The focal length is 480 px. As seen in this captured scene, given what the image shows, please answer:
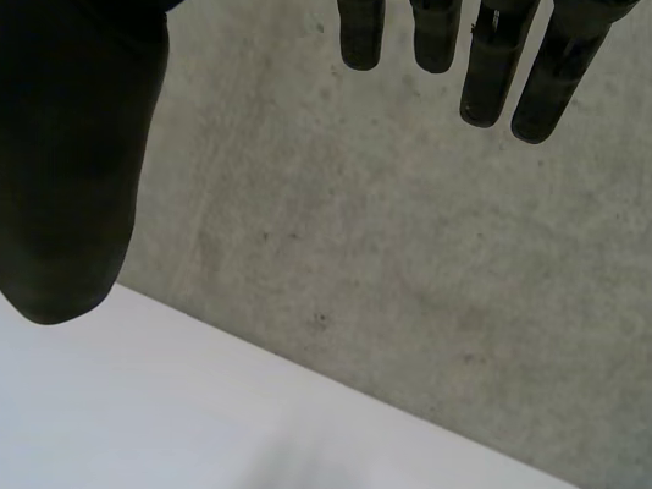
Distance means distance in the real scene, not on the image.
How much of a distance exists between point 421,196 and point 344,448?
31.3 centimetres

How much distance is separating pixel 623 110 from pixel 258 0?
1.517ft

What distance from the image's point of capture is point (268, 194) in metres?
0.643

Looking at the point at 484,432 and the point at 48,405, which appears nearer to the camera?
the point at 48,405

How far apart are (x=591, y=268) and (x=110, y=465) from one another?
56.6 centimetres

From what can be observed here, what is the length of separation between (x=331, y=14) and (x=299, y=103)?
4.47 inches

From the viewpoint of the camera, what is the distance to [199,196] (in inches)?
26.03

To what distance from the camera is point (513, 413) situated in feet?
2.086

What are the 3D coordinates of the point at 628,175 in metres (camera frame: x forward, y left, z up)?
(0.565, -0.363, 0.083)

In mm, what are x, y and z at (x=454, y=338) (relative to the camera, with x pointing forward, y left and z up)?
(631, -170, -123)

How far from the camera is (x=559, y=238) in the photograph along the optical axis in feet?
1.931

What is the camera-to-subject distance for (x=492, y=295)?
2.009 feet

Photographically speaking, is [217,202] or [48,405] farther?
[217,202]

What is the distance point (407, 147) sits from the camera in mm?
598

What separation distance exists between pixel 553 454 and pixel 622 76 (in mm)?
489

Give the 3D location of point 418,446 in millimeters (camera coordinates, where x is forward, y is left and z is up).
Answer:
(594, -115, -251)

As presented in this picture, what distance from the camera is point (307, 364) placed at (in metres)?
0.673

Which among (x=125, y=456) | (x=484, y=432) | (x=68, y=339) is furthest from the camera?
(x=484, y=432)

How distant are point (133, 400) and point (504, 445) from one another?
0.479 m

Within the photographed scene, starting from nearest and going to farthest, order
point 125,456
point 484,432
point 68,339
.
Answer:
point 125,456 < point 68,339 < point 484,432

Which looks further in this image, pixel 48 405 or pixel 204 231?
pixel 204 231

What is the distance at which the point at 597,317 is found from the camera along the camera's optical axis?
599 millimetres

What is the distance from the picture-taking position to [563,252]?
591 millimetres
